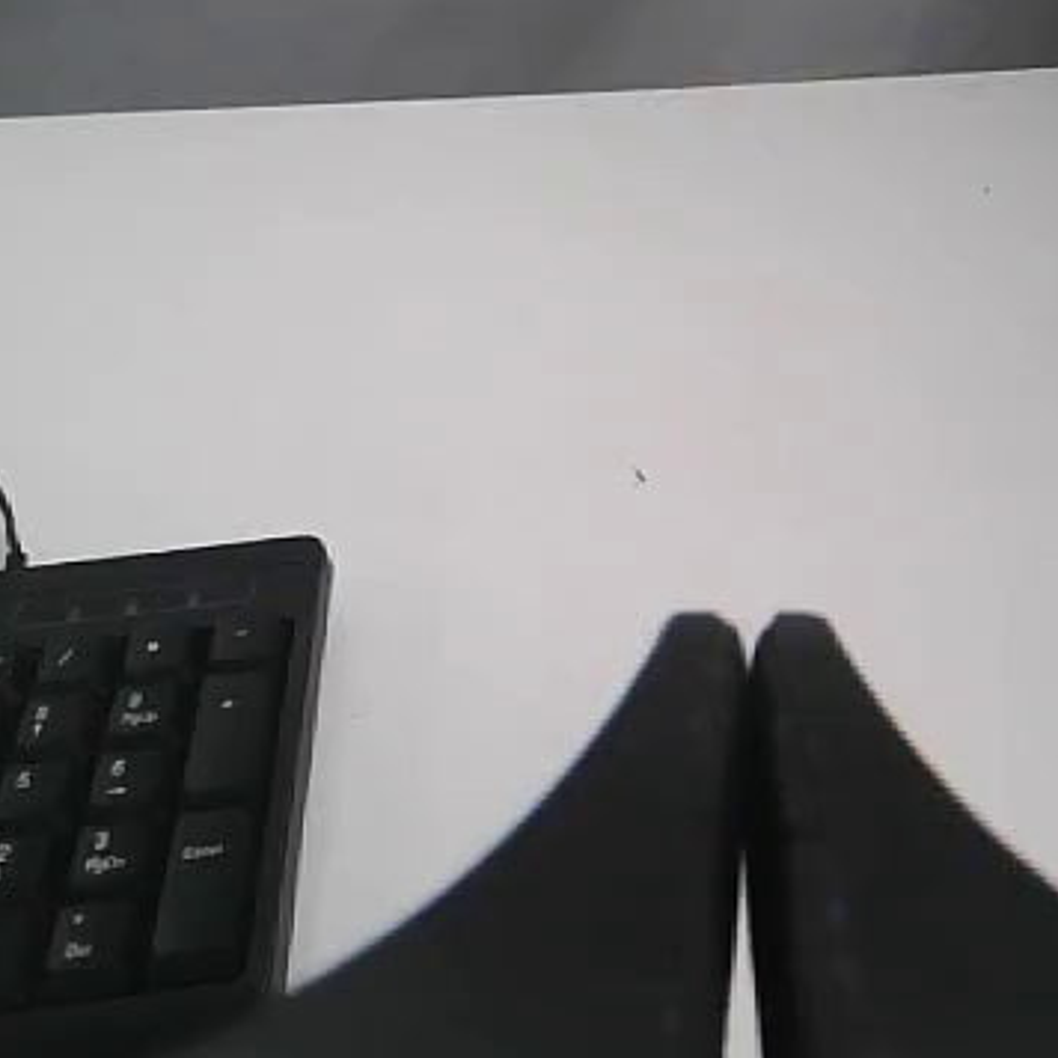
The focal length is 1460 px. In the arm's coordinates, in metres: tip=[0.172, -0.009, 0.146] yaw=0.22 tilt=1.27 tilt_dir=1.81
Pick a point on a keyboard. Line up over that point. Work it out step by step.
Keyboard: pixel (49, 765)
Going straight down, the gripper lands: below the picture
Offset right in the picture ≈ -0.143 m
Offset up in the picture ≈ 0.116 m
Picture right, in the arm's axes = (cos(yaw), sin(yaw)) = (cos(0.22), sin(0.22)) = (0.976, 0.218)
Picture up, in the arm's axes = (-sin(yaw), cos(yaw)) = (-0.218, 0.976)
Move = offset right · picture right + offset up · picture up = -0.143 · (0.976, 0.218) + 0.116 · (-0.218, 0.976) = (-0.165, 0.082) m
Target = tip + move = (0.172, -0.009) + (-0.165, 0.082) = (0.007, 0.073) m
Length of the move = √((-0.165)² + 0.082²) = 0.184 m
Lined up before moving (within 0.02 m)? 0.184 ≥ 0.02, so no
